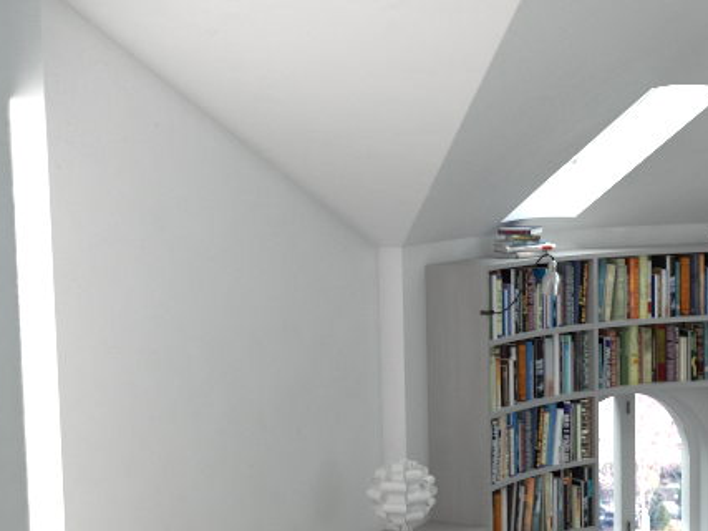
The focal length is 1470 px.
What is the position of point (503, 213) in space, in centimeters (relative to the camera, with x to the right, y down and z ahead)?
(80, -28, 796)

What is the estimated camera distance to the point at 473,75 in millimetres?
5354

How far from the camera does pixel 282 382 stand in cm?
670

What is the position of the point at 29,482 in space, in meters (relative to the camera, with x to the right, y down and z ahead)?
(-1.20, 0.80, 5.37)

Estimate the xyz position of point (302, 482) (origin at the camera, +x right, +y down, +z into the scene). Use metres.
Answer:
(-0.24, 1.02, 6.88)

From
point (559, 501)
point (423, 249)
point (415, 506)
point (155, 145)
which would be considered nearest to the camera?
point (155, 145)

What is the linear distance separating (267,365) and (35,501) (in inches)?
59.5

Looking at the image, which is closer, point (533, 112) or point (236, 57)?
point (236, 57)

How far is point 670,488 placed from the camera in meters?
28.0

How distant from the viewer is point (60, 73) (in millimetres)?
5257

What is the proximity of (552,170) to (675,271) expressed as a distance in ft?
4.22

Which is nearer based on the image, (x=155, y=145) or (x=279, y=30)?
(x=279, y=30)

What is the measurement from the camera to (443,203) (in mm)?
7036

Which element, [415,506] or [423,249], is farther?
[423,249]

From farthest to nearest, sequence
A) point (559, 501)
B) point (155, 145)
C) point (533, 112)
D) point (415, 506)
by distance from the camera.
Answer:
point (559, 501) → point (415, 506) → point (533, 112) → point (155, 145)

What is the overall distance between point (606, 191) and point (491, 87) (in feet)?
9.38

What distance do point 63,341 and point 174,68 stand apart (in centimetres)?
118

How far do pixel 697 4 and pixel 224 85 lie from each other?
1969 millimetres

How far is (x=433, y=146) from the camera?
6.09m

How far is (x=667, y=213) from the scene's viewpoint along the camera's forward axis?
8659mm

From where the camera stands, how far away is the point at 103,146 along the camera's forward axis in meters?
5.49

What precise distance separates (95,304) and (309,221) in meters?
1.66

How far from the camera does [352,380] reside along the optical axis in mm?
7306
